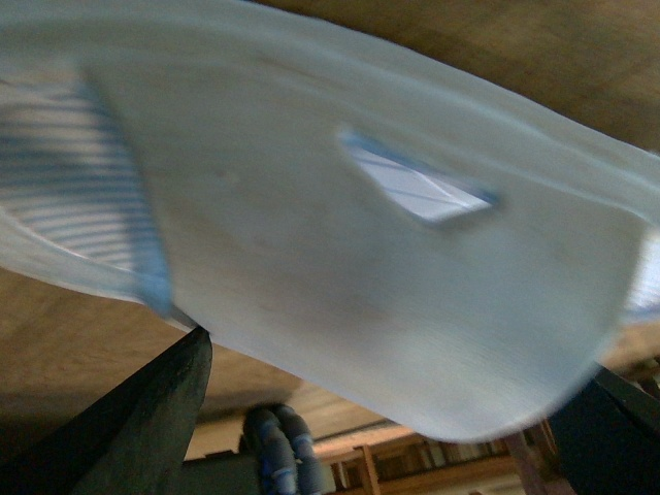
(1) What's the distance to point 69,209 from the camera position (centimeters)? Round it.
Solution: That's 9 centimeters.
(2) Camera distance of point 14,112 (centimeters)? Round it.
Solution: Somewhere near 8 centimeters.
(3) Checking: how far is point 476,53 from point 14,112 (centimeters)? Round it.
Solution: 9 centimeters or so.
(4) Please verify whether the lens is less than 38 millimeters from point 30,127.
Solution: No.
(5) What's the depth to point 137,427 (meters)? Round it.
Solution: Its depth is about 0.07 meters.
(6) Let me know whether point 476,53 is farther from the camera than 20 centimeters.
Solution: No.
